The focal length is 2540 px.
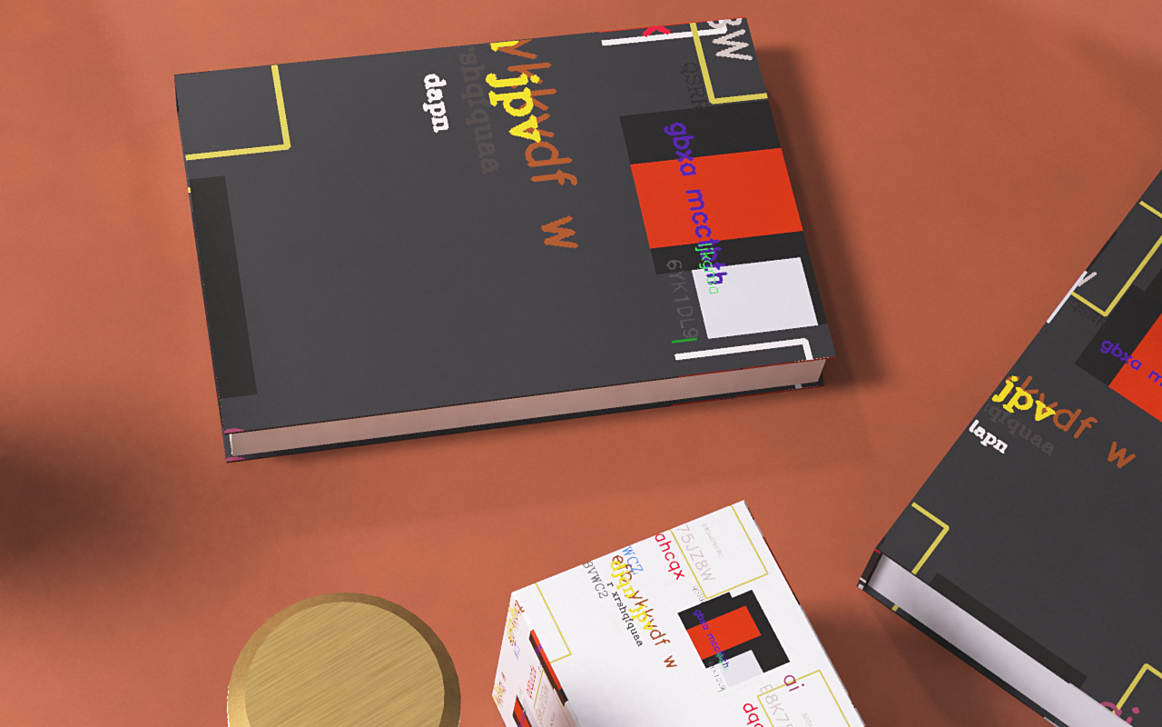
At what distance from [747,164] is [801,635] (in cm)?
18.9

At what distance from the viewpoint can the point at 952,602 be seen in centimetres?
71.7

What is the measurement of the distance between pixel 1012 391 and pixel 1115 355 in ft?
0.115

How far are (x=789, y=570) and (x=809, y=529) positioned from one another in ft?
0.049

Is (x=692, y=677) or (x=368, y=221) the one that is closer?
(x=692, y=677)

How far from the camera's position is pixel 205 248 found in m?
0.756

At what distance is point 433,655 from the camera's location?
58.1 cm

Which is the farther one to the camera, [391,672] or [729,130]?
[729,130]

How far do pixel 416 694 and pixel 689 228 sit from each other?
0.793 ft

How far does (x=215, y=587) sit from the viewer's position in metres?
0.727

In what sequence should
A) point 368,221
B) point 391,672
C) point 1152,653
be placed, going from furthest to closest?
point 368,221 → point 1152,653 → point 391,672

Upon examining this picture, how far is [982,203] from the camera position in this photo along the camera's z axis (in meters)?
0.814

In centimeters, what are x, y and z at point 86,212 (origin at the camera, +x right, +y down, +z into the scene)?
(-15.2, -4.6, 78.0)

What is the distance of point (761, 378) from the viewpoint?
30.19 inches

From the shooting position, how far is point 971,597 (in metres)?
0.717

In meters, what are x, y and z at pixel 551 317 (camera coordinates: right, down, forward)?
(-0.009, -0.014, 0.756)

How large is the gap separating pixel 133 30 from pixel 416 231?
0.408ft

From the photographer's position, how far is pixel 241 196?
765 mm

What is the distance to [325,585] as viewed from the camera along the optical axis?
73.0cm

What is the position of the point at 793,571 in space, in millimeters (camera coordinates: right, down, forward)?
(63, 61, 747)

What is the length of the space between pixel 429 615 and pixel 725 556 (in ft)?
0.352

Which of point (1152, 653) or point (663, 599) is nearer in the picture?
point (663, 599)

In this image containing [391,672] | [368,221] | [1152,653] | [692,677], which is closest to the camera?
[391,672]
